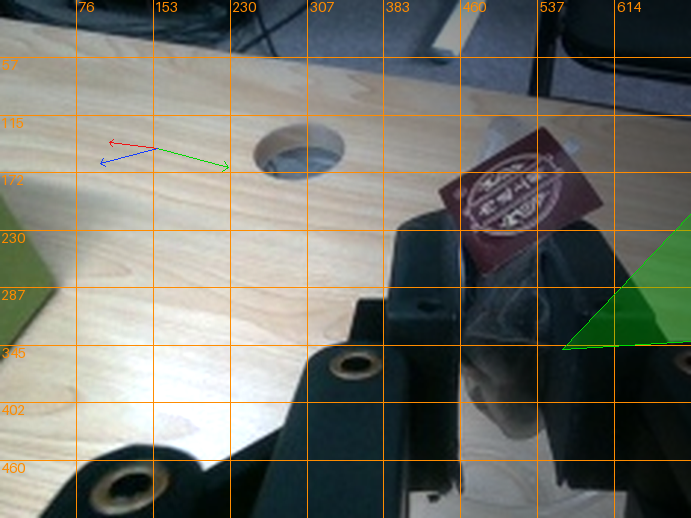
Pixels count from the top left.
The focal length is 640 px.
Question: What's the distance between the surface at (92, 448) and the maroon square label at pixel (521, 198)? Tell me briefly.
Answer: ~21.1 centimetres

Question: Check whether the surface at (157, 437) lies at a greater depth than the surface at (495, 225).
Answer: yes

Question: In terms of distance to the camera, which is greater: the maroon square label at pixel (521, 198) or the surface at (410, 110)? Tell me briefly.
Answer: I'd go with the surface at (410, 110).

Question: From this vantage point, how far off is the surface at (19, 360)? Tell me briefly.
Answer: I'd estimate 28.1 centimetres.

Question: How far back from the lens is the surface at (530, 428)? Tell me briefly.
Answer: I'd say 9.5 centimetres.

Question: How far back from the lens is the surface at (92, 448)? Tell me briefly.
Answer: Maybe 25.0 centimetres.

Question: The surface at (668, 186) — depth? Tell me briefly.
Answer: It's roughly 31.3 centimetres from the lens.

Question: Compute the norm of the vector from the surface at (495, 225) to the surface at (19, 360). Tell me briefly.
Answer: Best guess: 24.6 centimetres.

